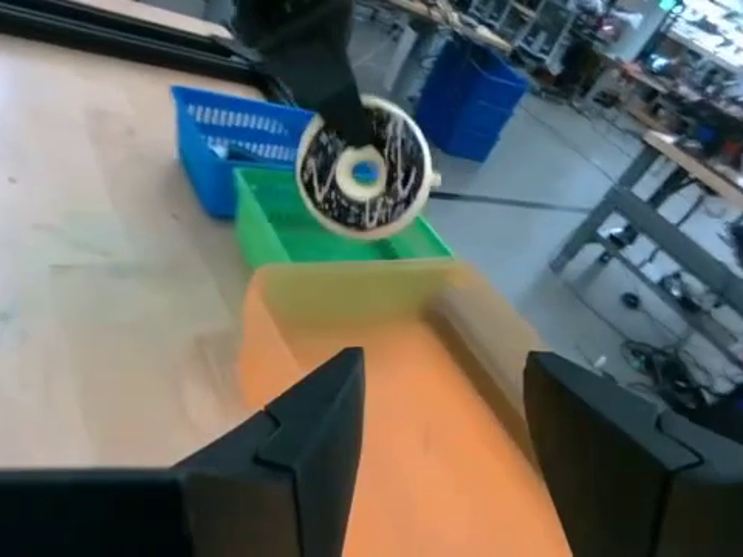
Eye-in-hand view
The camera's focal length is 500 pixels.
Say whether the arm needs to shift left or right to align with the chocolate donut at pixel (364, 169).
Left.

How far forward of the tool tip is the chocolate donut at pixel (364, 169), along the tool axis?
228mm.

